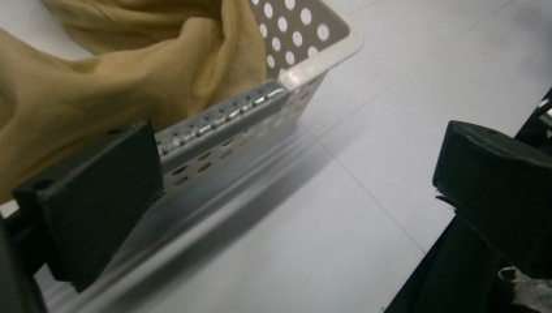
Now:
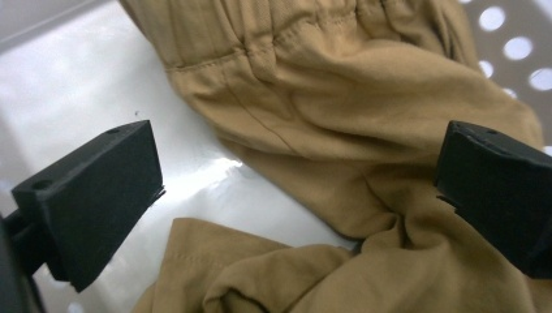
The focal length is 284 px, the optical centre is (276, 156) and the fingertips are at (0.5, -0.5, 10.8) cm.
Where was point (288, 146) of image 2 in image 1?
[104, 15]
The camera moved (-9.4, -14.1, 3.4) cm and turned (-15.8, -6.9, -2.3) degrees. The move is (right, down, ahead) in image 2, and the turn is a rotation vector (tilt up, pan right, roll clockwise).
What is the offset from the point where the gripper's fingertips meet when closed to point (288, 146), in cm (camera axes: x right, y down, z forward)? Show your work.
In image 1: (104, 15)
Lens distortion: small
Without the rotation = (104, 15) rotated by (15.8, 6.9, 2.3) degrees = (127, -94)
Disparity in y = -94 - 146 = -240 px
Pixels from centre = -94 - 156 = -250 px
Depth = (focal length * move down - pixels from centre * move ahead) / disparity = (284 * (-14.1) - (-250) * 3.4) / (-240) = (-4004.4 - (-850)) / (-240) = -3154.4 / (-240) = 13.1 cm
Right of the camera = (x - centre x) * depth / focal length = (288 - 276) * 13.1 / 284 = 0.6 cm
Down from the camera = (y - centre y) * depth / focal length = (146 - 156) * 13.1 / 284 = -0.5 cm
From the fingertips = (right, down, depth) - fingertips = (0.6, -0.5, 13.1) - (0.5, -0.5, 10.8) = (0.1, 0.0, 2.3) cm
Between the fingers? no
